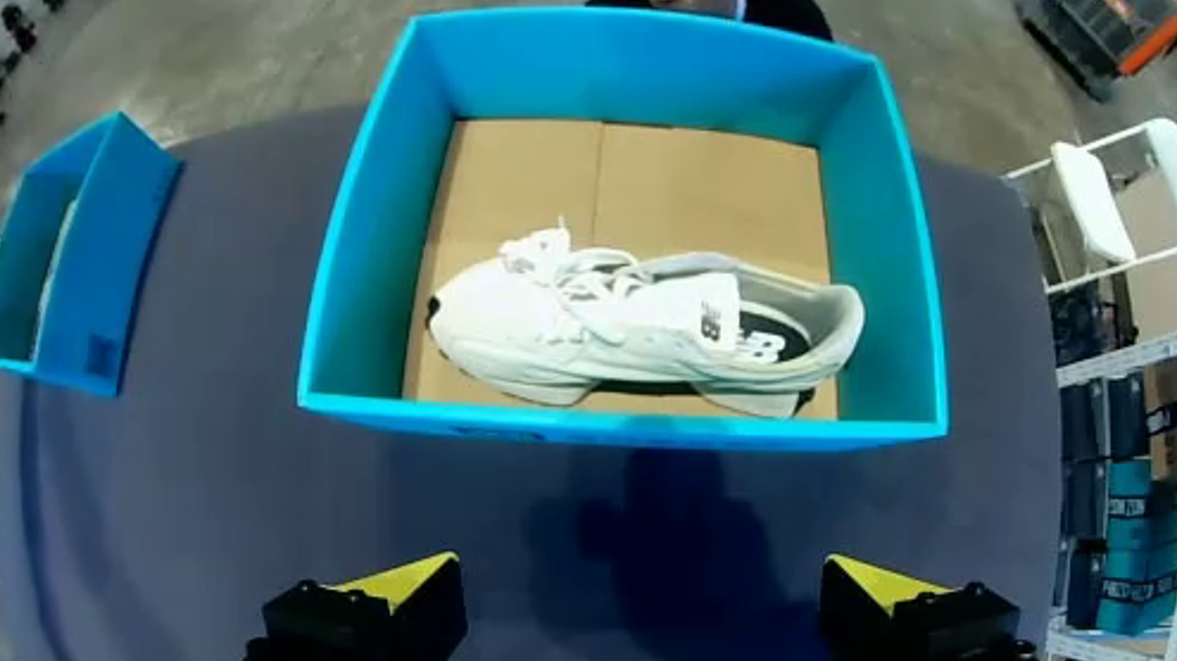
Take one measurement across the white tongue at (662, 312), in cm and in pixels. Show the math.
Real size ≈ 7.0 cm
Edges: (619, 312), (738, 312)
Apparent size = 738 − 619 = 119 px
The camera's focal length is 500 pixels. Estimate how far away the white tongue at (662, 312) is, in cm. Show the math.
Distance = focal length × real size ÷ apparent size = 500 × 7.0 ÷ 119 = 29.4 cm
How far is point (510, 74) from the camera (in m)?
0.35
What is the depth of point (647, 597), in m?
0.36
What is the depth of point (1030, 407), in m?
0.42
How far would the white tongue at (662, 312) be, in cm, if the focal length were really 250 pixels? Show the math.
Distance = focal length × real size ÷ apparent size = 250 × 7.0 ÷ 119 = 14.7 cm
